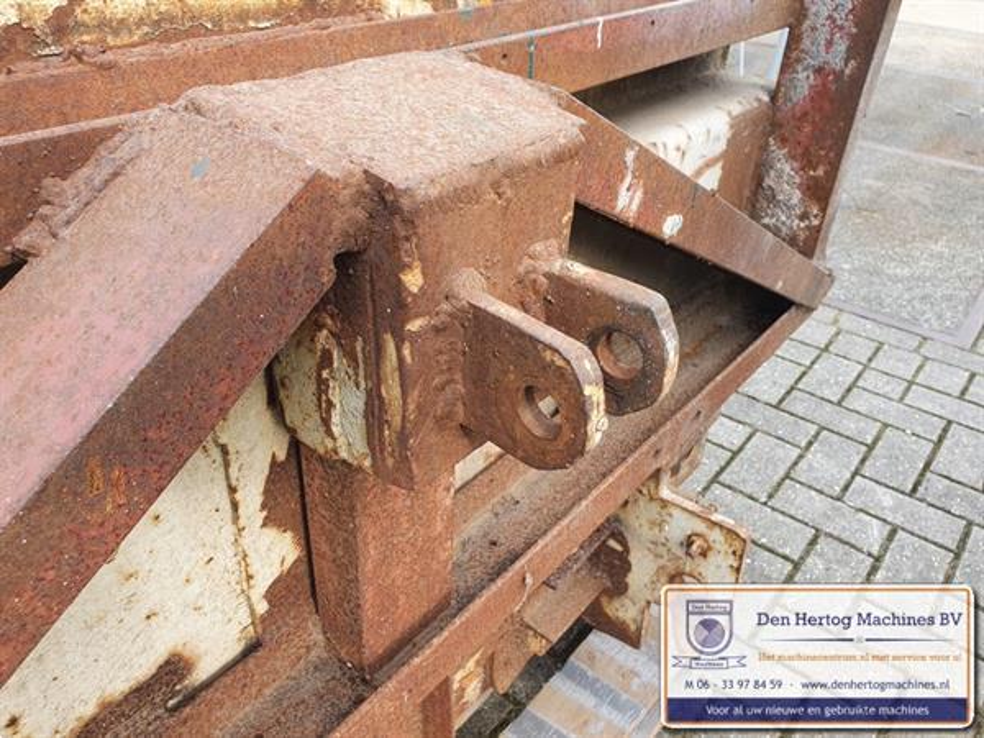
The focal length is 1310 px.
the grey paving stone at pixel (906, 512) distance from viewpoint	2.06 m
Distance (the grey paving stone at pixel (906, 512), point (630, 538))	0.78 m
distance point (912, 389) to point (279, 546)	1.68 m
depth to point (912, 389)	2.39 m
point (630, 538) distance from viewpoint	1.45 m
distance camera to point (279, 546)	1.00 m
